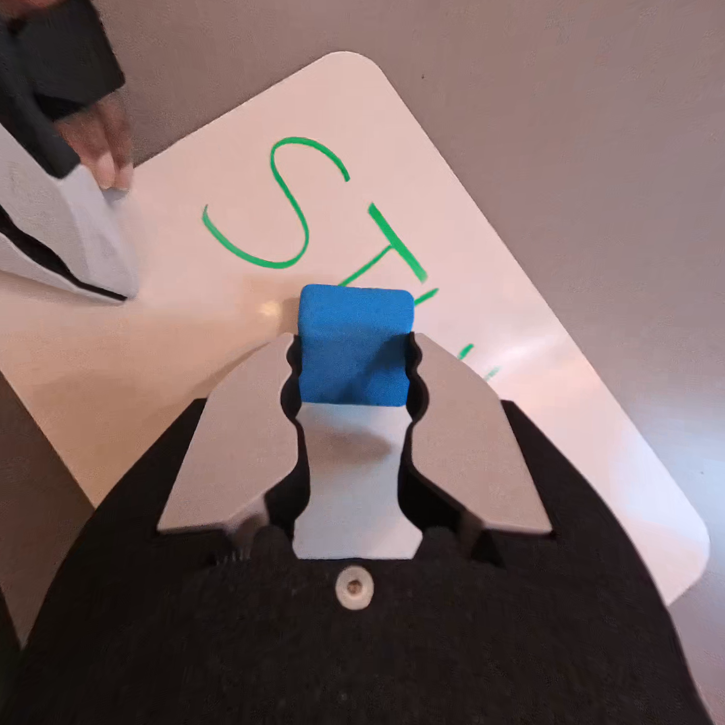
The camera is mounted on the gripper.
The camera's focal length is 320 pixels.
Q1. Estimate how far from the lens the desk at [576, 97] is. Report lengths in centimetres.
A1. 17.9cm

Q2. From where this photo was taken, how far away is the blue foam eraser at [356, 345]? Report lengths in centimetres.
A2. 13.7cm

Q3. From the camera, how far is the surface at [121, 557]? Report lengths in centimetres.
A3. 5.6cm

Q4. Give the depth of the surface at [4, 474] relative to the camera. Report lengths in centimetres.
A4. 14.1cm

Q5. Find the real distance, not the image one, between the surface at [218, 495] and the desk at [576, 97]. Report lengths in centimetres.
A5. 25.2cm

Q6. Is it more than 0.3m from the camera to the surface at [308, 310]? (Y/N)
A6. N

